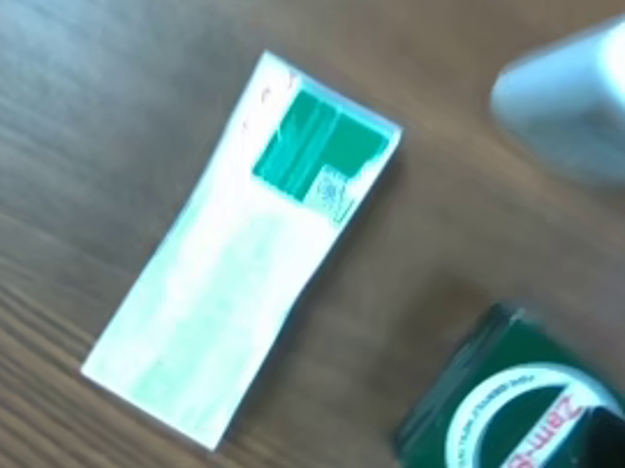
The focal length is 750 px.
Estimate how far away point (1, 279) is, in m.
0.272
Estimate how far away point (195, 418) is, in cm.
24.2
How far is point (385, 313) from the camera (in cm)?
27.1
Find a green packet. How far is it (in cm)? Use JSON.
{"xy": [489, 441], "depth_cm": 24.4}
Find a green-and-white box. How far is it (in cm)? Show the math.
Location: (304, 151)
Edge pixels: (148, 414), (333, 93)
Span in the image = sqrt((333 - 148)**2 + (414 - 93)**2) = 370 px
True span ~ 12.0 cm
Depth = focal length * true span / span in the image = 750 * 12.0 / 370 = 24.3 cm
